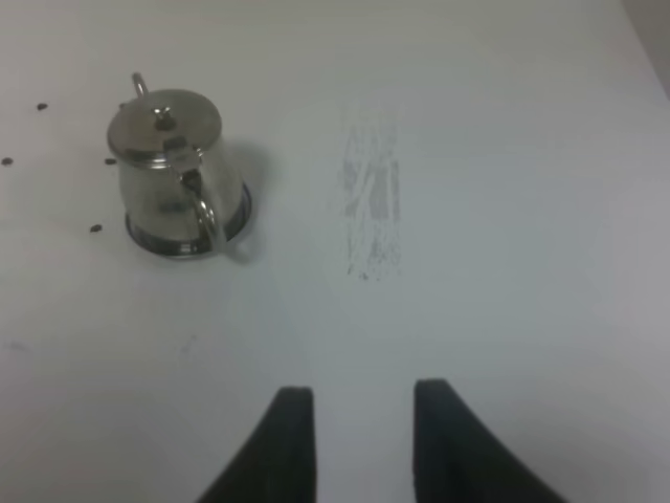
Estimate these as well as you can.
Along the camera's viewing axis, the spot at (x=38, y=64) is 61.1 cm out.
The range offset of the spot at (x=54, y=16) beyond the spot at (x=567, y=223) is 17.7 cm.
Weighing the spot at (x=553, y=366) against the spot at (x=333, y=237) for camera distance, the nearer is the spot at (x=553, y=366).
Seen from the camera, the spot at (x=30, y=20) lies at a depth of 65.9 cm.
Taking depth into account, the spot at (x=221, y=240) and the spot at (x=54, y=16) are 38.9 cm apart.
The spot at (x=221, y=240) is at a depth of 43.5 cm.
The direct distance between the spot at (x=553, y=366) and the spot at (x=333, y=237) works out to 17.7 cm.
